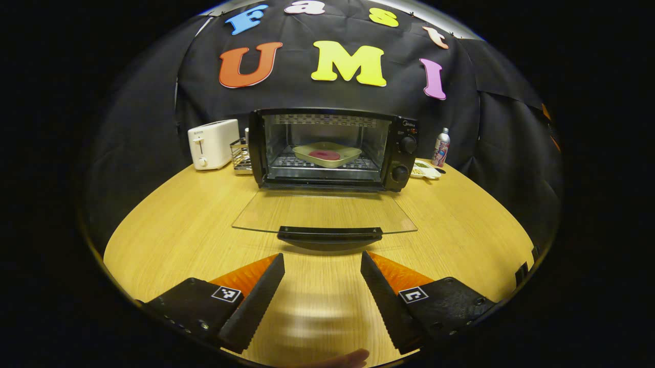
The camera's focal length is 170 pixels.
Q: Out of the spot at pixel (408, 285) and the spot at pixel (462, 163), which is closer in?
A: the spot at pixel (408, 285)
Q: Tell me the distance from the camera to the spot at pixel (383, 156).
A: 302 millimeters
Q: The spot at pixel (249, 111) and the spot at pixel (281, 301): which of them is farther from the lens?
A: the spot at pixel (249, 111)
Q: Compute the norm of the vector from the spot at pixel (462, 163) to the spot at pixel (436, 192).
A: 711 millimeters
